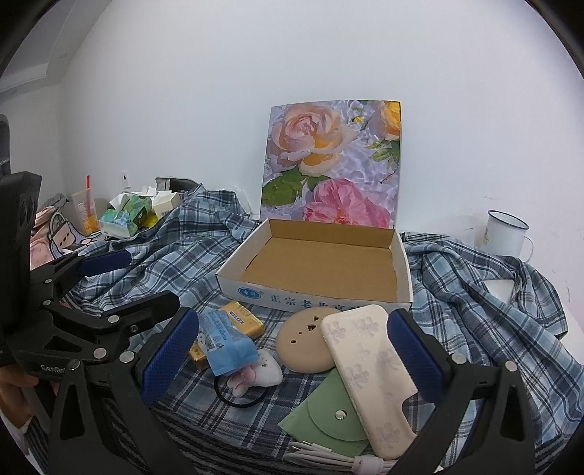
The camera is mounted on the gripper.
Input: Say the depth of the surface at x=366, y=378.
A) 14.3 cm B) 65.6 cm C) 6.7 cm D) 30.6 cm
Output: A
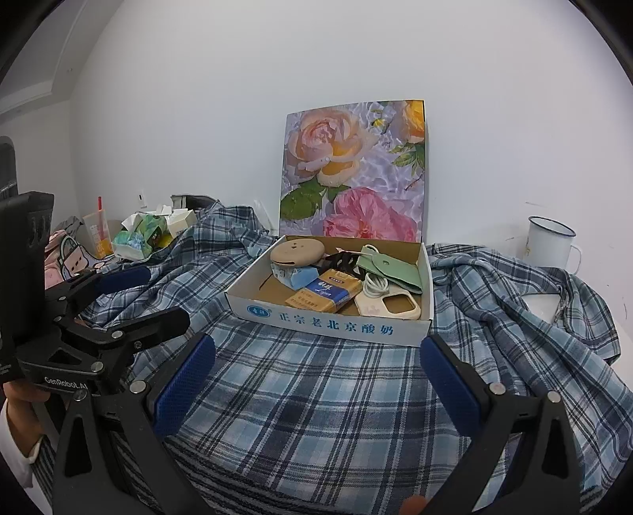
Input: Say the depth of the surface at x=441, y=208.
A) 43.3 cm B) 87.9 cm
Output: A
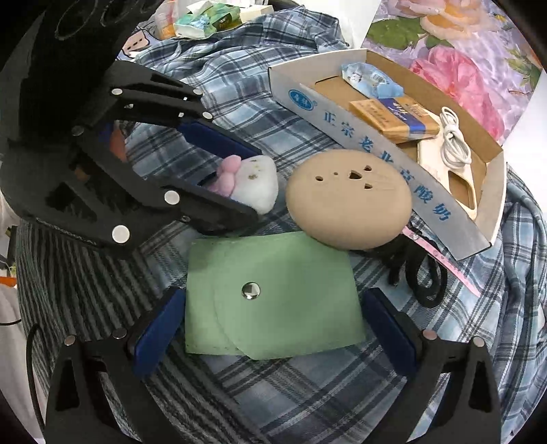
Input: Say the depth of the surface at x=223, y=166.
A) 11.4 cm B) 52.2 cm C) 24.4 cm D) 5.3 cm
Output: A
